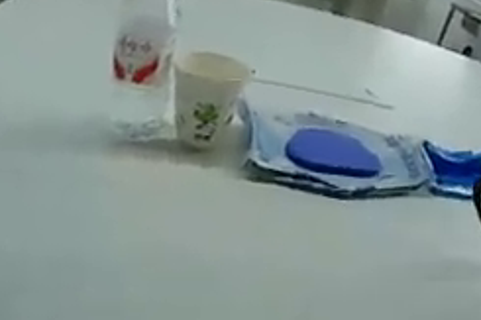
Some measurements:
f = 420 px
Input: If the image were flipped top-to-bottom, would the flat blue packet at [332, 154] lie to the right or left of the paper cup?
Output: right
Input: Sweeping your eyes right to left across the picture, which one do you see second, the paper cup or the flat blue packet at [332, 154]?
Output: the paper cup
